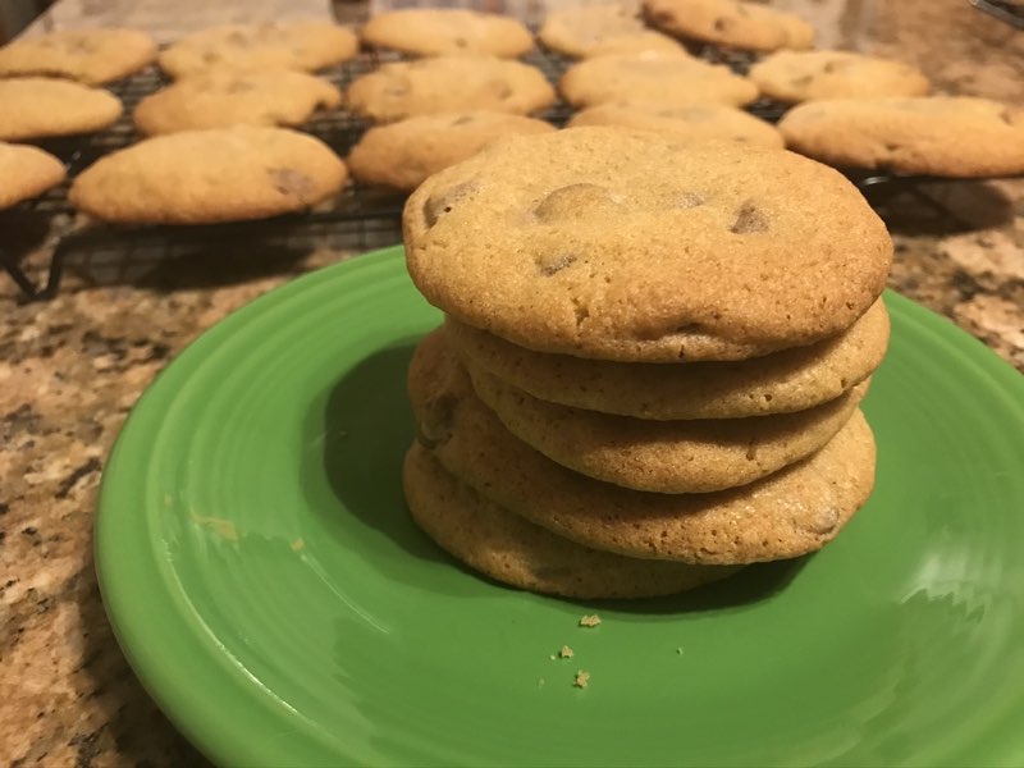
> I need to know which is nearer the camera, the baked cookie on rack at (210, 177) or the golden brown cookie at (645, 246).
the golden brown cookie
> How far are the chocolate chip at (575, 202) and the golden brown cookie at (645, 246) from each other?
2.0cm
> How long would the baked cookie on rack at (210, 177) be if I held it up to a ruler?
7.2cm
